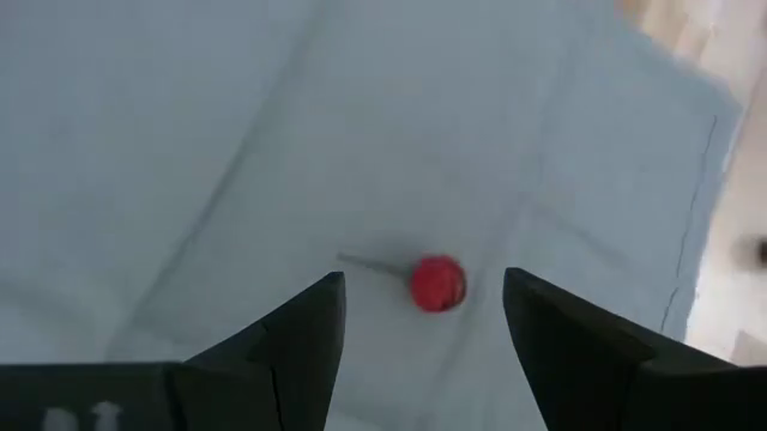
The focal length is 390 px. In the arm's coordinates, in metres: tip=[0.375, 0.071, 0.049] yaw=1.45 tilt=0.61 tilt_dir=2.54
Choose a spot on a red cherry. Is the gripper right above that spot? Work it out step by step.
Red cherry: pixel (436, 284)
Where the gripper would land: (374, 289)
Error right in the picture: about 0.023 m
Error up in the picture: about 0.002 m
Picture right, in the arm's axes = (cos(yaw), sin(yaw)) = (cos(1.45), sin(1.45)) = (0.121, 0.993)
Picture up, in the arm's axes = (-sin(yaw), cos(yaw)) = (-0.993, 0.121)
Move = error right * picture right + error up * picture up = 0.023 * (0.121, 0.993) + 0.002 * (-0.993, 0.121) = (0.001, 0.023) m
New position = tip + move = (0.375, 0.071) + (0.001, 0.023) = (0.376, 0.094) m
Distance to move = sqrt(0.001^2 + 0.023^2) = 0.023 m
Lined up (within 0.02 m)? 0.023 >= 0.02, so no
